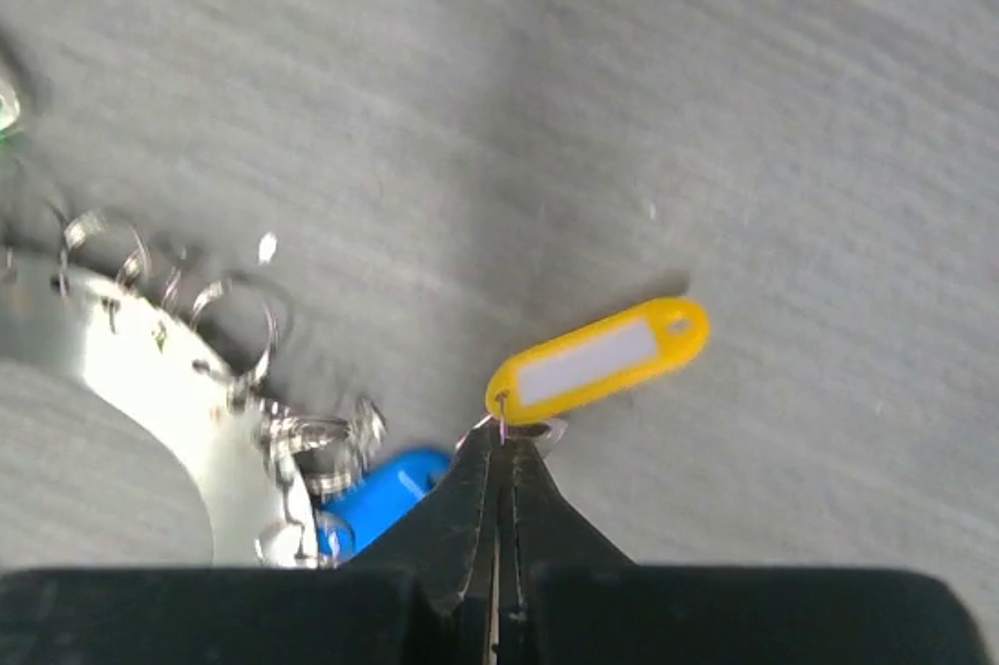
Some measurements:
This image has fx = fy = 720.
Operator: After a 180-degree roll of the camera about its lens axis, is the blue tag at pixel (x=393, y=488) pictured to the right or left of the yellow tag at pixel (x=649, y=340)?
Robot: right
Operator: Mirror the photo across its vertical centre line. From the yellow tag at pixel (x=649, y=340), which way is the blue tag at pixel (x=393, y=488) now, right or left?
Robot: right
